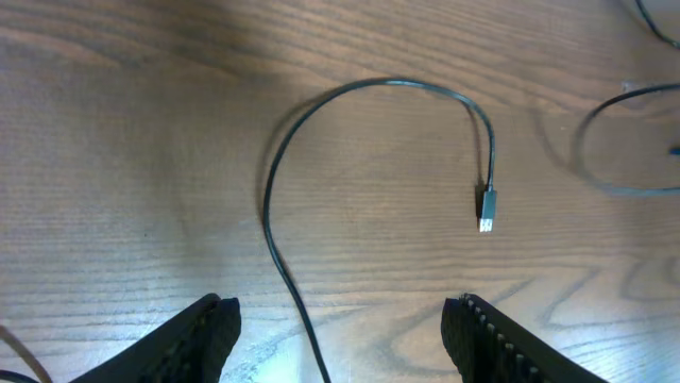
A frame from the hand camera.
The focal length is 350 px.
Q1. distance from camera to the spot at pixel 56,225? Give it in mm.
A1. 206 millimetres

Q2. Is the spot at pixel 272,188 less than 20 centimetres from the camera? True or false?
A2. false

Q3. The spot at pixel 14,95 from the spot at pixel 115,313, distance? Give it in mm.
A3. 143 millimetres

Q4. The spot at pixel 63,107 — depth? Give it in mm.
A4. 211 millimetres

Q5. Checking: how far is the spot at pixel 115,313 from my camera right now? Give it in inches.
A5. 8.4 inches

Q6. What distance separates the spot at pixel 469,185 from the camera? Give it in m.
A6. 0.332 metres

